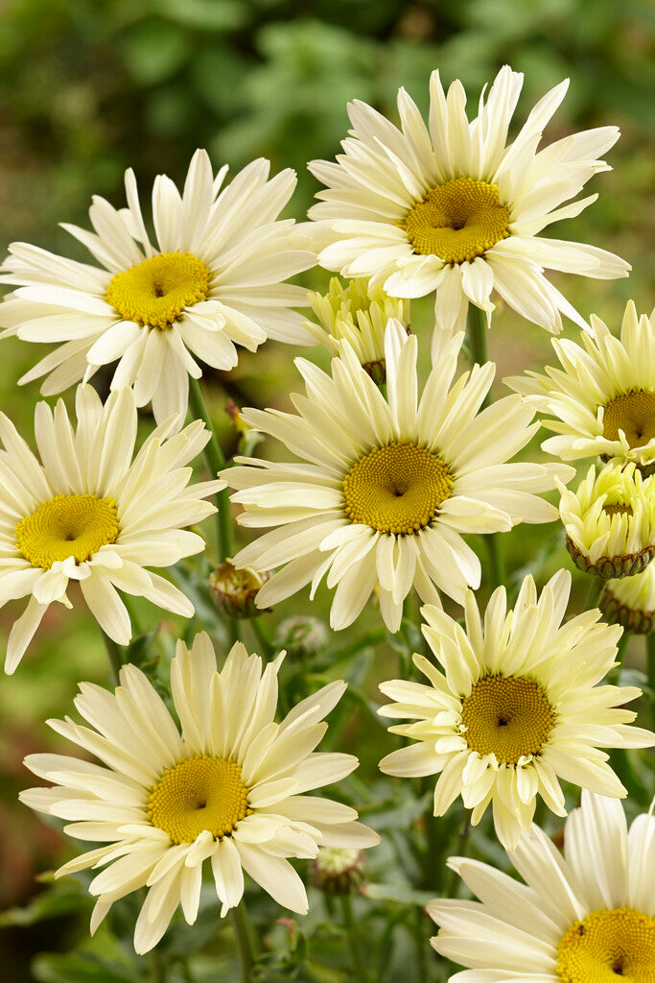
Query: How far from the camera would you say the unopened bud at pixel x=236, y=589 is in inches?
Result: 16.9
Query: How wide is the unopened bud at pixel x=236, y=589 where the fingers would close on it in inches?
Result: 0.6
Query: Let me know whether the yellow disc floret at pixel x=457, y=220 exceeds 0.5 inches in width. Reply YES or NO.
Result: YES
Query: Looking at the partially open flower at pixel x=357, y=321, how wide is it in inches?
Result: 0.9
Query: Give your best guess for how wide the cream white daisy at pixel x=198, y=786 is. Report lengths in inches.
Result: 3.1
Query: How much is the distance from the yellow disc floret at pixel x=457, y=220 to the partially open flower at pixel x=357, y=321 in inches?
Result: 1.5
